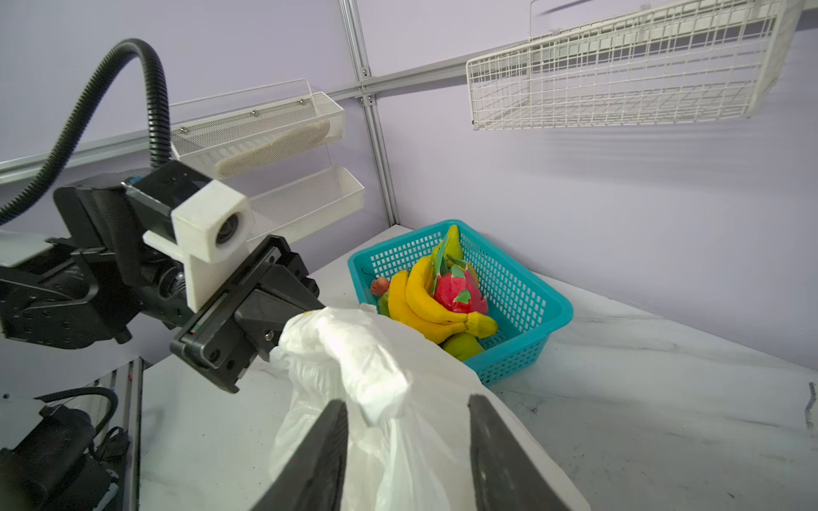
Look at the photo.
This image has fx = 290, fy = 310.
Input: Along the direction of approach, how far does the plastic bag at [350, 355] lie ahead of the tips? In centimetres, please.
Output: Around 1.7 centimetres forward.
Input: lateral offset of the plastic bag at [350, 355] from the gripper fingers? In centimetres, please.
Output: Something like 1.9 centimetres to the left.
